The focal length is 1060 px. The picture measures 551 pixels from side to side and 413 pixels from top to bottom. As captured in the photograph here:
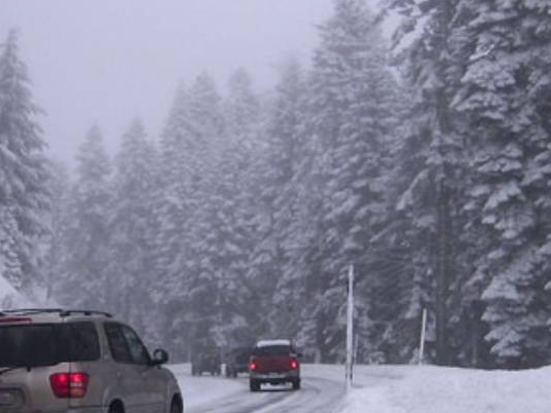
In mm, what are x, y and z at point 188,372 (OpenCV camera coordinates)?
(-5144, 9843, 62505)

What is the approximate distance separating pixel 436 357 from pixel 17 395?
33405 millimetres

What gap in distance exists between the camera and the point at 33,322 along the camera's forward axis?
39.8 ft

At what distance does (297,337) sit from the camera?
65.1m

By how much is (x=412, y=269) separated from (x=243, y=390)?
62.9ft

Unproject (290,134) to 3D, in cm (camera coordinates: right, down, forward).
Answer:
(97, -482, 7133)

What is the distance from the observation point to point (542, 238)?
37.9m

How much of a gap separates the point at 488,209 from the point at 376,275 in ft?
60.2

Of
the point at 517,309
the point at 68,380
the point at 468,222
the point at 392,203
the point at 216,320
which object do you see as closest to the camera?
the point at 68,380

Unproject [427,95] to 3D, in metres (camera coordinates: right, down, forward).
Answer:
(6.15, -4.53, 44.05)

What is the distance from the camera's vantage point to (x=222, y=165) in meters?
75.1

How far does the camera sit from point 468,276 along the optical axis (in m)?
47.6

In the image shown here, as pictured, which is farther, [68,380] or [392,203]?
[392,203]

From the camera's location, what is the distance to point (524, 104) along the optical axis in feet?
127

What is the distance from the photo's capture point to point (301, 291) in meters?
62.1

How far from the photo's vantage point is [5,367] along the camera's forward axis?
11865 millimetres

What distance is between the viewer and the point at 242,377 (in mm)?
51929

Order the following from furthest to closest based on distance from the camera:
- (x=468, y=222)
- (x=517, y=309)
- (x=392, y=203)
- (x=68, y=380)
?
1. (x=392, y=203)
2. (x=468, y=222)
3. (x=517, y=309)
4. (x=68, y=380)

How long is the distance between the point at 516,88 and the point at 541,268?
6.85m

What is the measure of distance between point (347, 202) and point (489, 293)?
1852 cm

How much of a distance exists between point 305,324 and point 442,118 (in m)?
22.1

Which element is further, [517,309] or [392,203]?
[392,203]

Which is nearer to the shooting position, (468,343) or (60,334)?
(60,334)
